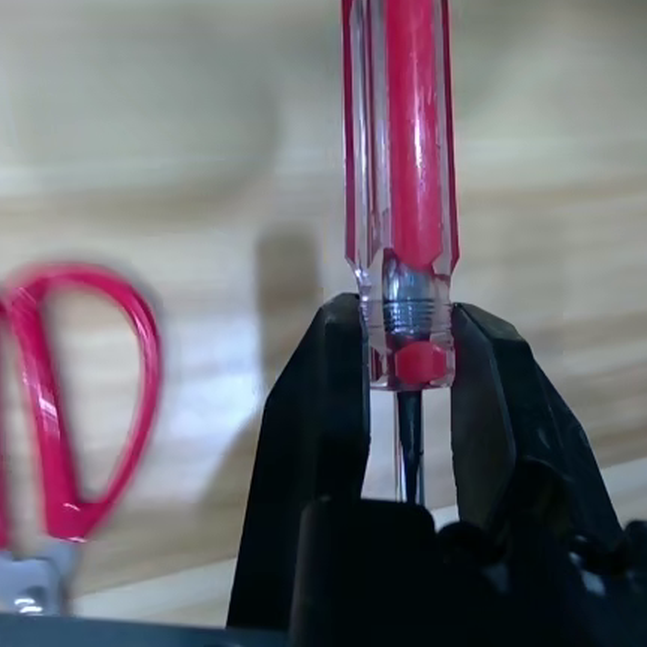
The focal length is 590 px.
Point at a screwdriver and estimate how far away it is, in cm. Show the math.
Location: (399, 161)
Edge pixels: (346, 231), (455, 229)
Span in pixels = √((455 - 346)² + (231 - 229)²) = 109 px
Actual span ≈ 2.3 cm
Distance from the camera = focal length · actual span / span in pixels = 590 · 2.3 / 109 = 12.4 cm
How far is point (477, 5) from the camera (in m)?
0.286
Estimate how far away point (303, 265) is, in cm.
22.6
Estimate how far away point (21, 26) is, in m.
0.240
